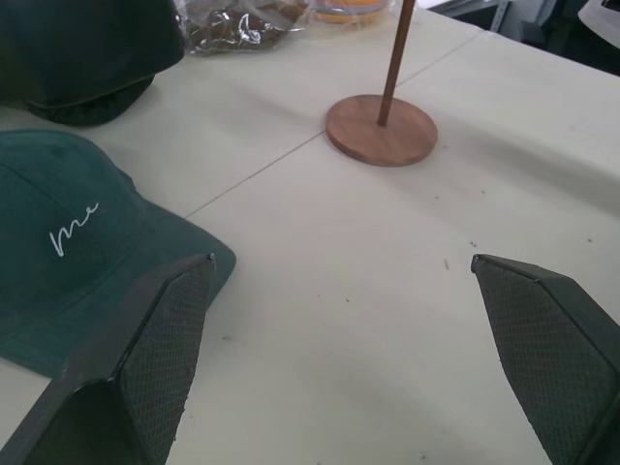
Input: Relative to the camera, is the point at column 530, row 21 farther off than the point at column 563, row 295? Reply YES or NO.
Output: YES.
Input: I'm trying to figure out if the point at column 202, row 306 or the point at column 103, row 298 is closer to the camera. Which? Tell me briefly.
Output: the point at column 202, row 306
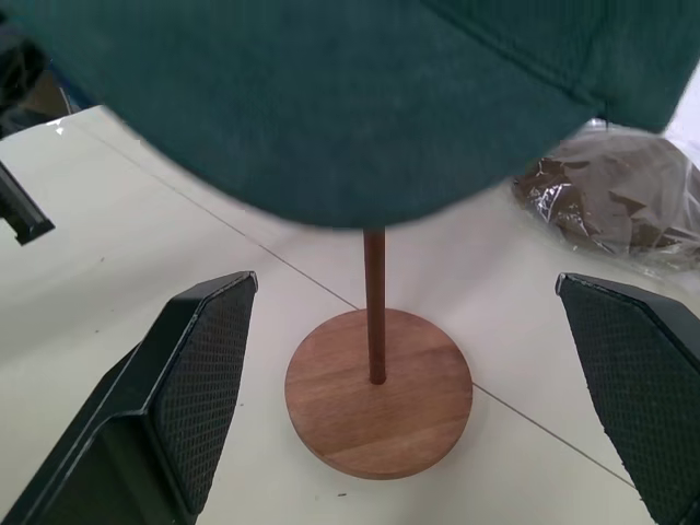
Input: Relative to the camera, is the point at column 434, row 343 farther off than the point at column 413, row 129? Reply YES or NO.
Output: YES.
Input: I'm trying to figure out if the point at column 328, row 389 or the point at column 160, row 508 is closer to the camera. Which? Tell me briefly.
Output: the point at column 160, row 508
